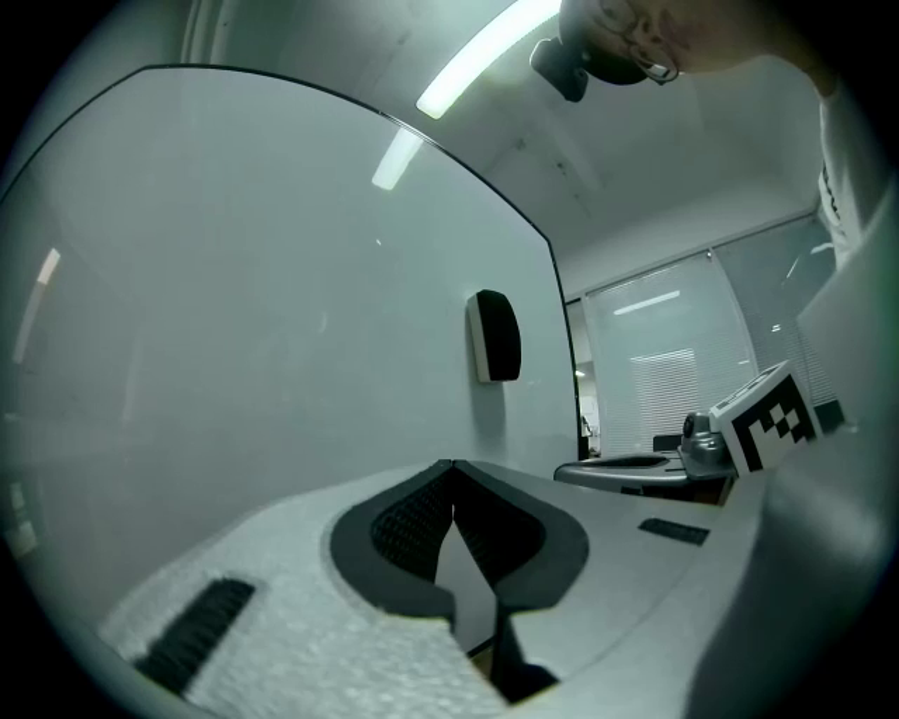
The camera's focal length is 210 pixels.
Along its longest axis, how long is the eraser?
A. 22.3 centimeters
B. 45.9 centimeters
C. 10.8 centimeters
C.

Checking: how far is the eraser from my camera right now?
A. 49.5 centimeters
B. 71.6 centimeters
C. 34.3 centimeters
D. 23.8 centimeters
D.

